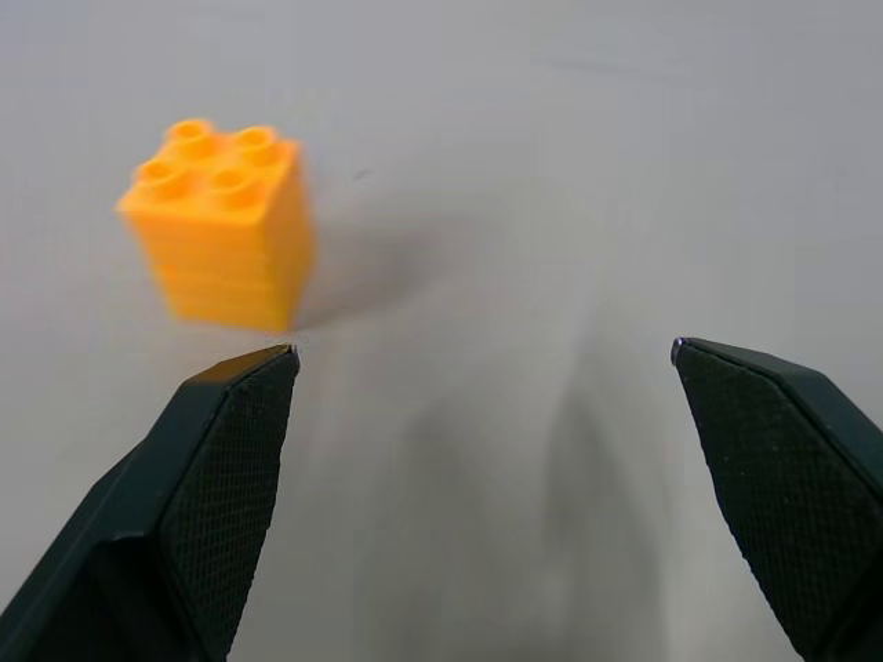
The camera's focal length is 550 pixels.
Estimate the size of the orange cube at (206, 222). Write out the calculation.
True size ≈ 4.6 cm
Endpoints: (121, 214), (312, 234)
Size in pixels = sqrt((312 - 121)^2 + (234 - 214)^2) = 192 px
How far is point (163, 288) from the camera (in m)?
0.14
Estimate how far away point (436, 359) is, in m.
0.14
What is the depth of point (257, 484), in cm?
7.7
